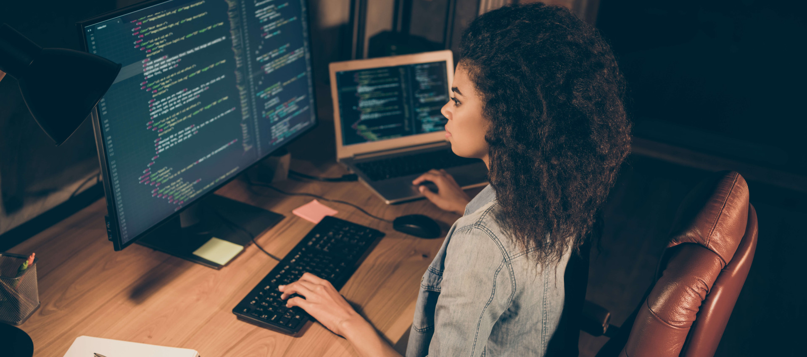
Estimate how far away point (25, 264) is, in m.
0.787
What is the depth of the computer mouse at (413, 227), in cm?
111.1
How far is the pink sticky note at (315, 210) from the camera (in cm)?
115.9
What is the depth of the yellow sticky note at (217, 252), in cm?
99.4
